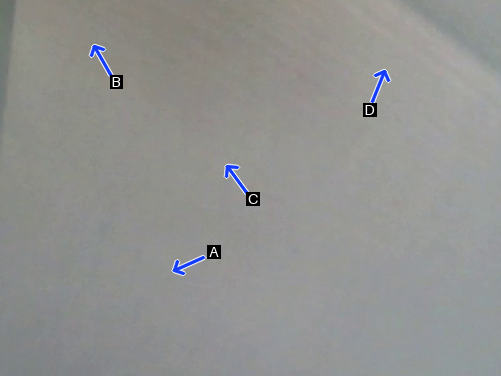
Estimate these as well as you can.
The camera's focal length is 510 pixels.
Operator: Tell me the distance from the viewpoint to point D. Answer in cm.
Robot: 14.6 centimeters.
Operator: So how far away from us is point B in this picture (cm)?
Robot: 10.3 centimeters.
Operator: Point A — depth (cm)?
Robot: 11.6 centimeters.
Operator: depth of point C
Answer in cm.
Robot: 12.1 centimeters.
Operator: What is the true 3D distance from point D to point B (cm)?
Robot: 8.3 centimeters.
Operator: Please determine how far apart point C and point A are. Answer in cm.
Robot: 2.7 centimeters.
